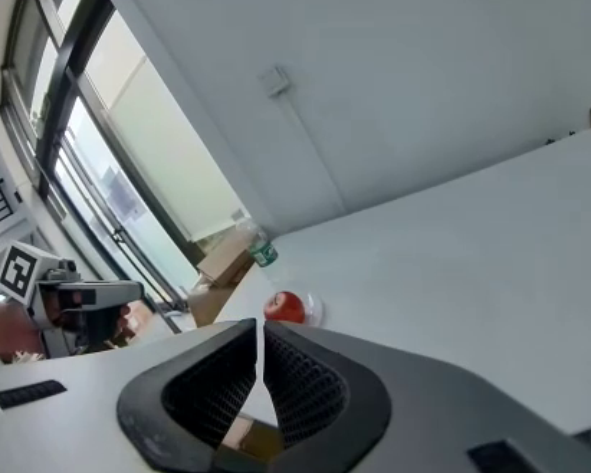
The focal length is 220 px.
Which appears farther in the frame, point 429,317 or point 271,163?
point 271,163

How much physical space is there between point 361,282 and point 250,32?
781mm

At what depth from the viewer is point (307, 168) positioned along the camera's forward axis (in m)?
0.743

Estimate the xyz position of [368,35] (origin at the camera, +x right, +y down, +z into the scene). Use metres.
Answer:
(0.232, -0.558, 0.463)

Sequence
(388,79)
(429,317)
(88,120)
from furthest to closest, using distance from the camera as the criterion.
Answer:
(88,120)
(388,79)
(429,317)

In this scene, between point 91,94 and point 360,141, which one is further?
point 91,94

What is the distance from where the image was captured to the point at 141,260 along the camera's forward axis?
182.9cm

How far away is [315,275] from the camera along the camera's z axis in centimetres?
53.3

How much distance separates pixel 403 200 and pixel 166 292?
2.302 metres

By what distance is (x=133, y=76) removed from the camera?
890 mm

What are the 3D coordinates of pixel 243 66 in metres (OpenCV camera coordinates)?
(-0.156, -0.557, 0.575)

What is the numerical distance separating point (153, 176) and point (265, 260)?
4.139 feet

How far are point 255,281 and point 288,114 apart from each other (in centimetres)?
54.8

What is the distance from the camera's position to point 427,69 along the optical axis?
1.575 ft

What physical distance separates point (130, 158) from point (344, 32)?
1563 mm

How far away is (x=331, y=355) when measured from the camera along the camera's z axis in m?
0.075

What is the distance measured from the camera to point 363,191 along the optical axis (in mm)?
745

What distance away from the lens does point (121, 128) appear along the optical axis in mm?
1120

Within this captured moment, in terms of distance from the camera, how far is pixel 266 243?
558mm

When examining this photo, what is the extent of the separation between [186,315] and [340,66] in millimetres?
2383

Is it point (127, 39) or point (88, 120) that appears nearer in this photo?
point (127, 39)

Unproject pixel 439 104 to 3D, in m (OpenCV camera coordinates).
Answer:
(0.438, -0.372, 0.526)

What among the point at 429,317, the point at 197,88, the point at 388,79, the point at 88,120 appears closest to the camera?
the point at 429,317
